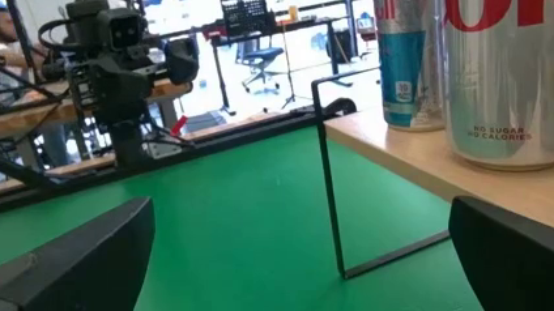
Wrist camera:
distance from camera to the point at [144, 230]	9.9 centimetres.
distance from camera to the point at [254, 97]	305.9 centimetres.
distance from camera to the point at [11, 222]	62.8 centimetres.
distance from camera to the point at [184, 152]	75.8 centimetres.
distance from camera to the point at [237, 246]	43.3 centimetres.
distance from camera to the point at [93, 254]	7.6 centimetres.
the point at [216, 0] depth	322.4 centimetres.
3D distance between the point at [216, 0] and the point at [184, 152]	274.9 centimetres.
